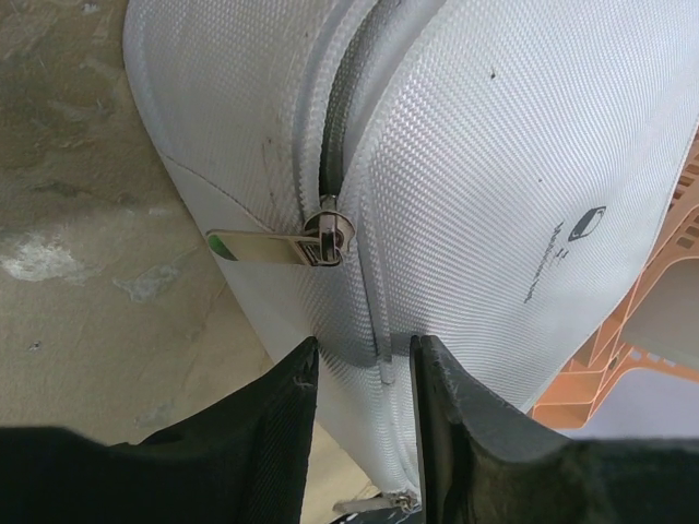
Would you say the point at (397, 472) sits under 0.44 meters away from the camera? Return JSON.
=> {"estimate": true}
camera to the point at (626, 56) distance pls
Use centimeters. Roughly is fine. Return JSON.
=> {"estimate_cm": 14}
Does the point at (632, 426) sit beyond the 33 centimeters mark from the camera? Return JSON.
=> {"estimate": true}
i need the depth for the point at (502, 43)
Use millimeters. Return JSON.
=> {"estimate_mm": 105}
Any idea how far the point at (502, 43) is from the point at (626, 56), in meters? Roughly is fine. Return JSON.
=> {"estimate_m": 0.06}
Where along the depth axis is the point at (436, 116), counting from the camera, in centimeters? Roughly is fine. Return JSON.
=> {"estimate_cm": 10}
